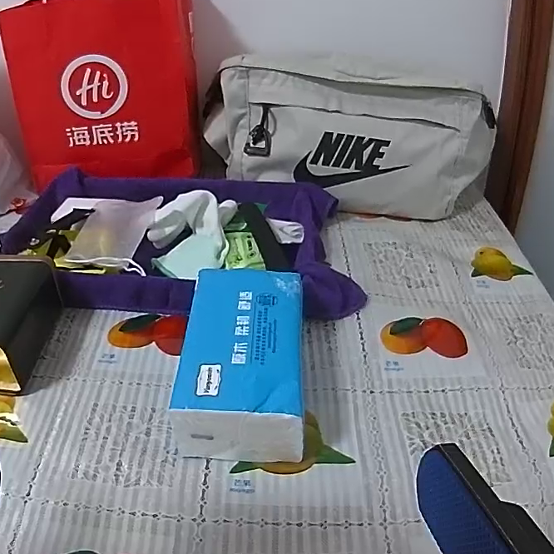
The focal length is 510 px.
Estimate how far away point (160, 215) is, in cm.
51.6
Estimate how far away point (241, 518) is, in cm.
31.4
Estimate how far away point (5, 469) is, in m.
0.347
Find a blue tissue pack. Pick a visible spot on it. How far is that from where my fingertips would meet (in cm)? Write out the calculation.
Where the fingertips would meet: pixel (213, 442), depth ≈ 12.9 cm
Blue tissue pack: pixel (238, 404), depth ≈ 32.2 cm
Ahead = object depth - fingertip depth = 32.2 - 12.9 = 19.3 cm
Right of the fingertips ≈ 1.7 cm
Down from the fingertips ≈ 2.9 cm
Total distance = √(ahead² + right² + down²) = √(19.3² + 1.7² + 2.9²) = 19.6 cm
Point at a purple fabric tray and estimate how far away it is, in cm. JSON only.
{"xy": [330, 295], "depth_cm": 45.5}
